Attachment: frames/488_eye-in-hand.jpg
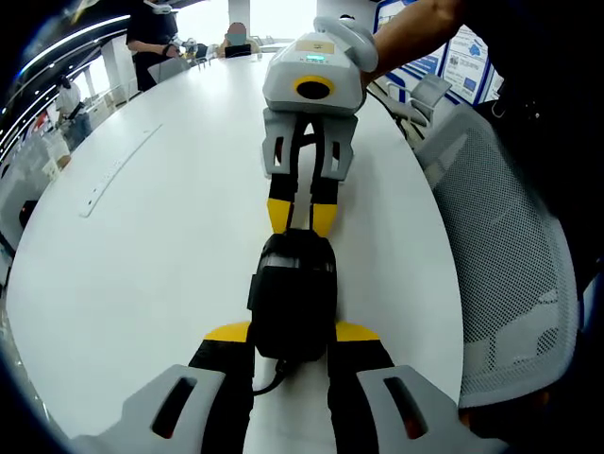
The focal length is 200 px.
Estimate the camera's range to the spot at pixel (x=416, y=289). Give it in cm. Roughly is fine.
Looks like 18 centimetres.
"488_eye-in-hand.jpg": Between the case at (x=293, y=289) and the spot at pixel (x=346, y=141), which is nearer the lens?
The case at (x=293, y=289) is closer.
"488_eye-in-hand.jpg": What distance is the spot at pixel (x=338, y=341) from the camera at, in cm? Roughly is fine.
I'd say 9 centimetres.
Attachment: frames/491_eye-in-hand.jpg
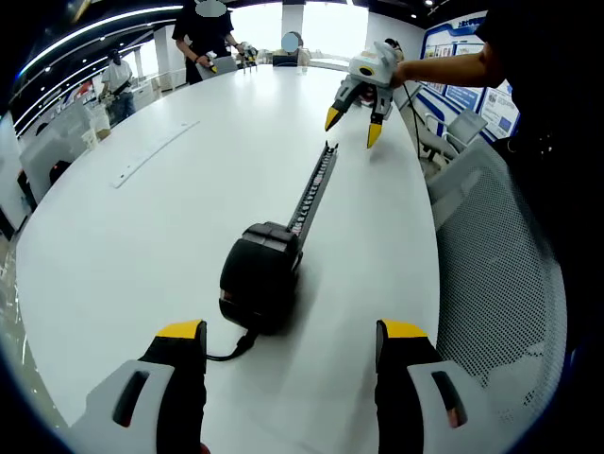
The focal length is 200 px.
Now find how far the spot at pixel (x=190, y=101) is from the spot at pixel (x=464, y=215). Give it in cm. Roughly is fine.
I get 96 centimetres.
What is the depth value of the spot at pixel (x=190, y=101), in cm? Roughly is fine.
Its depth is about 61 centimetres.
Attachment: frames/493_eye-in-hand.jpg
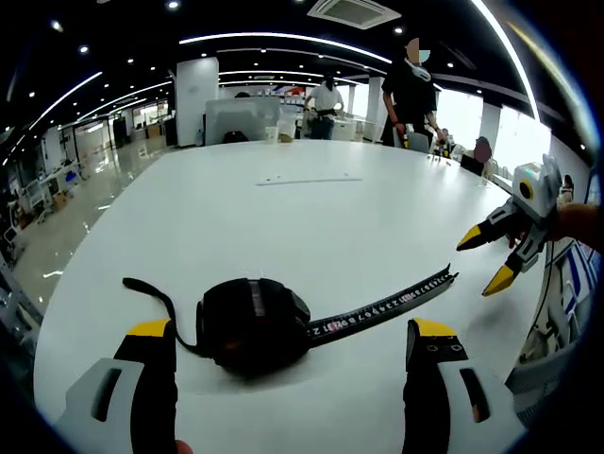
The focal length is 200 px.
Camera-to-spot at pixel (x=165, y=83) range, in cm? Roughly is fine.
Depth: 341 centimetres.
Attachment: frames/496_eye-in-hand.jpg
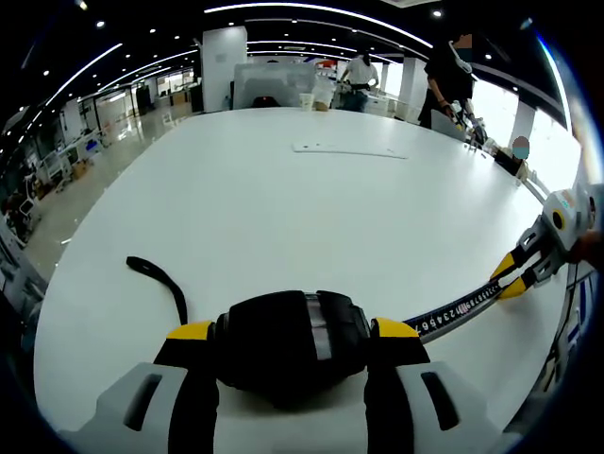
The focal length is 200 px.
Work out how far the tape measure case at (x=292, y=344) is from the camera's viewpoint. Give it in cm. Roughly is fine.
Roughly 7 centimetres.
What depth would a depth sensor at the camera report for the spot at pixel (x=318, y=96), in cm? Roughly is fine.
75 centimetres.
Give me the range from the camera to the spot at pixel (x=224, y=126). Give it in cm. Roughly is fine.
Roughly 59 centimetres.
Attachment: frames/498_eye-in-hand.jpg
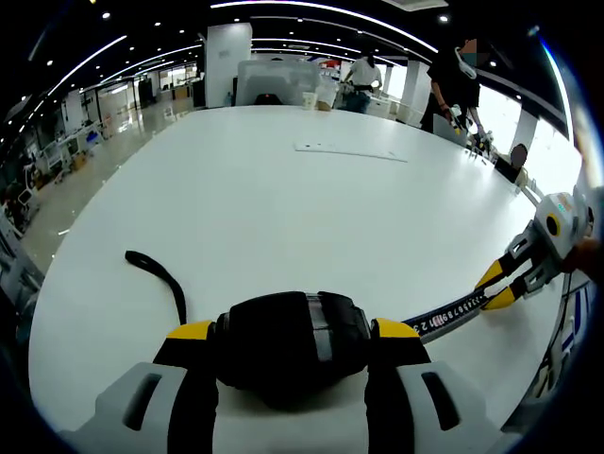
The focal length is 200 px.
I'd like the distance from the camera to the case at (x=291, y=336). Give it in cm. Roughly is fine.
Roughly 7 centimetres from the viewpoint.
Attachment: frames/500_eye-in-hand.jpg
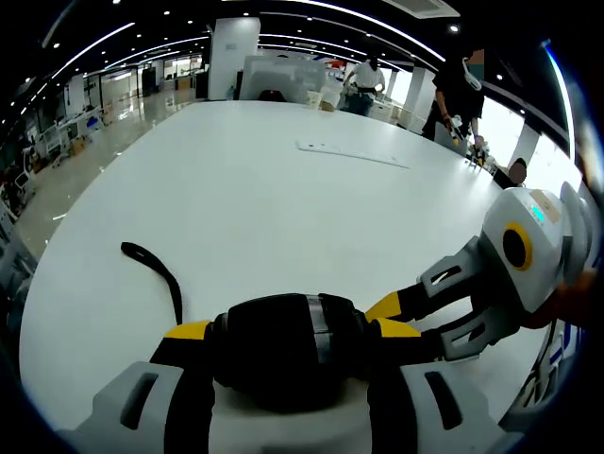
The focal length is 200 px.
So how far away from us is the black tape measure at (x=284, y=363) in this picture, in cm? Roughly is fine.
7 centimetres from the camera.
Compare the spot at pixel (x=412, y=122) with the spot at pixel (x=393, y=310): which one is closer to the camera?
The spot at pixel (x=393, y=310) sits closer.
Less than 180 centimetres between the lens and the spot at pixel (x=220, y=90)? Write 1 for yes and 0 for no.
0
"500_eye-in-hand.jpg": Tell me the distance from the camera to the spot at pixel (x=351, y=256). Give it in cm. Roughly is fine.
I'd estimate 22 centimetres.
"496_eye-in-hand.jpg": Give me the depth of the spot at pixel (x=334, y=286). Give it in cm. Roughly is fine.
18 centimetres, roughly.
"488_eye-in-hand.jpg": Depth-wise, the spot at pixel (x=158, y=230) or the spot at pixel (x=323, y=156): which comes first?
Going with the spot at pixel (x=323, y=156).
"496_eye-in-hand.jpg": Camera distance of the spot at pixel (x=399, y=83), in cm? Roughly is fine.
Somewhere near 408 centimetres.
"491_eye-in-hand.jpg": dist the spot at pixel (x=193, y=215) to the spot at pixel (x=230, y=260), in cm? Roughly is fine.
My estimate is 17 centimetres.
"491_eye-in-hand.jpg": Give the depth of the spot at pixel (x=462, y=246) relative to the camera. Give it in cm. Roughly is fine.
The depth is 24 centimetres.
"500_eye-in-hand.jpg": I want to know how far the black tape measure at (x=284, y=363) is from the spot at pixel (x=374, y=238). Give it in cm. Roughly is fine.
Around 21 centimetres.
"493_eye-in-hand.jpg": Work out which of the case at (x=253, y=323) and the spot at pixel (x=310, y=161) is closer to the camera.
The case at (x=253, y=323).
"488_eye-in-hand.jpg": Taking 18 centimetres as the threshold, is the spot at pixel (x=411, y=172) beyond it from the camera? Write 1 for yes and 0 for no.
1
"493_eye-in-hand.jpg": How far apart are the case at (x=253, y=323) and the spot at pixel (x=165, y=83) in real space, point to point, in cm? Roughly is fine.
It's about 632 centimetres.
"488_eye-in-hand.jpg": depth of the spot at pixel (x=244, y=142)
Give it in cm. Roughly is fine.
The camera is 31 centimetres from the spot at pixel (x=244, y=142).
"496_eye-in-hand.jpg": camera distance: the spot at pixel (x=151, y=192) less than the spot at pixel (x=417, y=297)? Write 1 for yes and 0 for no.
0
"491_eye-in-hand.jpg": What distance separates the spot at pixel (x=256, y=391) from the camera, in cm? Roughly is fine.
Its depth is about 13 centimetres.
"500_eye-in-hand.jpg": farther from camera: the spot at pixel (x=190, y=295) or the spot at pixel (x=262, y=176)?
It's the spot at pixel (x=262, y=176).
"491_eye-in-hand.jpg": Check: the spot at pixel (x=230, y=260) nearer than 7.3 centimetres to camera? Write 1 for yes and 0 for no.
0
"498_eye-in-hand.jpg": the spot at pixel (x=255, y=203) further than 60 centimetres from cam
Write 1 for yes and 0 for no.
0
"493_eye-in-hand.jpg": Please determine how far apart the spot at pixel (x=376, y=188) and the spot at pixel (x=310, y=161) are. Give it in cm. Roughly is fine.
approx 26 centimetres
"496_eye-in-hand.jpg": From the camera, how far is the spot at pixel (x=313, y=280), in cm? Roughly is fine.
Somewhere near 19 centimetres.
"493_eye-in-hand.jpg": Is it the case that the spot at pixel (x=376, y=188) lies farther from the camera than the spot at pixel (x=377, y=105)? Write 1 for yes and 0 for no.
0
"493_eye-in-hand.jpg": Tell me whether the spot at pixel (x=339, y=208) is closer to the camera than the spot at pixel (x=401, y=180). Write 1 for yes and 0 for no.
1
